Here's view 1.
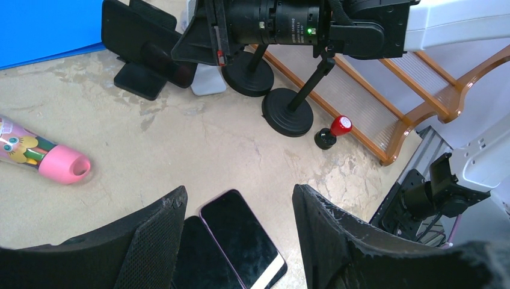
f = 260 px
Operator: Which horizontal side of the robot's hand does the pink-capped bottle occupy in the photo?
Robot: Left.
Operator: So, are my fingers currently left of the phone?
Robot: No.
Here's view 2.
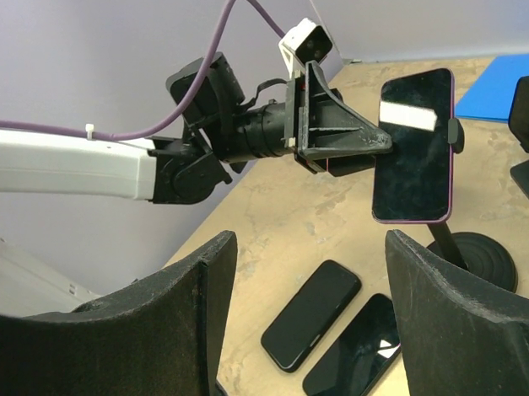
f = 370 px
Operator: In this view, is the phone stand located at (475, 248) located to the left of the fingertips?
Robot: No.
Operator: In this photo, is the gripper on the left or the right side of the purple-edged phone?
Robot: Left.
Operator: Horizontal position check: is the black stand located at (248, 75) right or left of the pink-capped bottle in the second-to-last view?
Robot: Right.
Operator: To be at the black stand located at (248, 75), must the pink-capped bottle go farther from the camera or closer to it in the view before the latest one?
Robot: Farther.
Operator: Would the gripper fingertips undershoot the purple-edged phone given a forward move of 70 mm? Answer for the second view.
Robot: Yes.
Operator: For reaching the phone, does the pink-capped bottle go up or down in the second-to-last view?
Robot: Down.
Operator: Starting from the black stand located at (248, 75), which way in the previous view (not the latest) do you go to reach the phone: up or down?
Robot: Down.
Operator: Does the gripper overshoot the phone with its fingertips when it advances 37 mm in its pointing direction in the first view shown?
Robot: No.
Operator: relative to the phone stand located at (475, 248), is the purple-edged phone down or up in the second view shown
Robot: Up.
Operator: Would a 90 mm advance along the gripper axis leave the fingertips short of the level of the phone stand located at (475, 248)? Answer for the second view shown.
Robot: Yes.
